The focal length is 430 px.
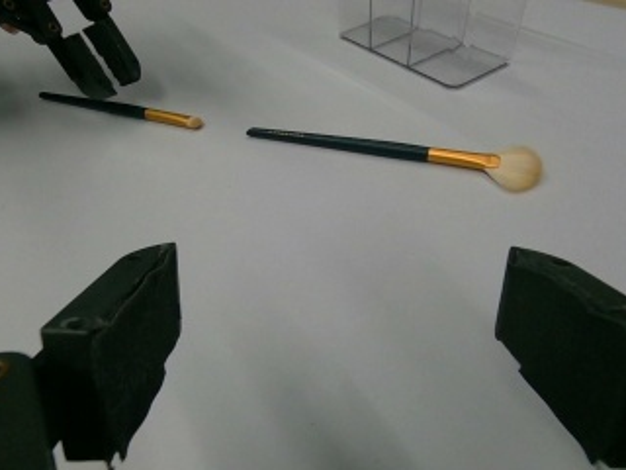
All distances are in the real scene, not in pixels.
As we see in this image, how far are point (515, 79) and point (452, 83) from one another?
0.042 m

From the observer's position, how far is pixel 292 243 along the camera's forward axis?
20.0cm

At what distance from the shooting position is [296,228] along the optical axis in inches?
8.17

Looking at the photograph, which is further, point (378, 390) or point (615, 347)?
point (378, 390)

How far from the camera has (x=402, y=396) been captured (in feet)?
0.485

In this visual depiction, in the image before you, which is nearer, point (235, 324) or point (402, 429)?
point (402, 429)

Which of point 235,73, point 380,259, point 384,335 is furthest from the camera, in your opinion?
point 235,73

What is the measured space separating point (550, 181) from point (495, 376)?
4.49 inches

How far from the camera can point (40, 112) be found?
316mm

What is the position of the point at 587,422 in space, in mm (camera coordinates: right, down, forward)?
(46, 32, 73)

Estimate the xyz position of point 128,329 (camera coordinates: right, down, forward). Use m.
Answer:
(-0.030, 0.016, 0.069)

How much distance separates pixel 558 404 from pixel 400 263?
0.357 ft

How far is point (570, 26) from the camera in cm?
33.5

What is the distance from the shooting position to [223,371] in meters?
0.159

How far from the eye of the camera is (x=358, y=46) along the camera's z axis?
34.1cm

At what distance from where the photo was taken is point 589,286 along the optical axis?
0.077 metres

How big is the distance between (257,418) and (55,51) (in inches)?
9.79
